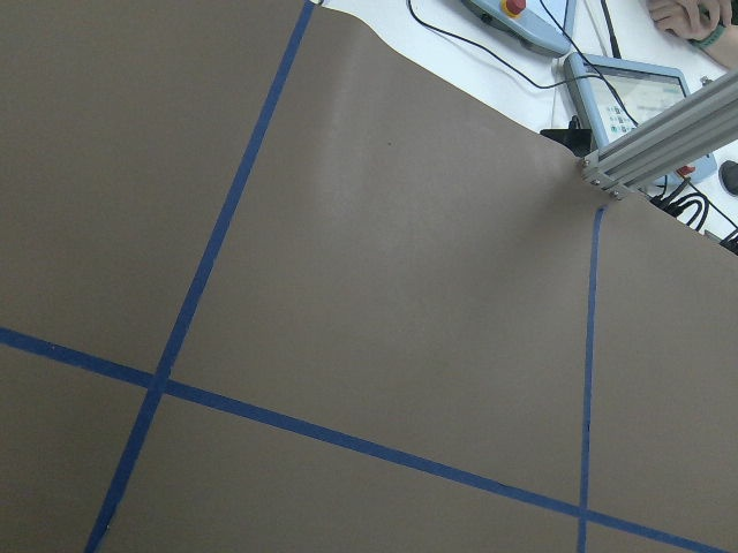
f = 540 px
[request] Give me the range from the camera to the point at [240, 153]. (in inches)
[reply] about 17.6 in
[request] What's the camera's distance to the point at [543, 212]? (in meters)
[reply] about 0.577 m
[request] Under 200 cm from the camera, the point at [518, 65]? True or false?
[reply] true
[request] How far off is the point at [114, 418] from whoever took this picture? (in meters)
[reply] about 0.358 m
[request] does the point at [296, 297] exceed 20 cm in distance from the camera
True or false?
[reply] true
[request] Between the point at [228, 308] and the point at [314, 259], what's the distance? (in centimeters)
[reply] about 8.3 cm
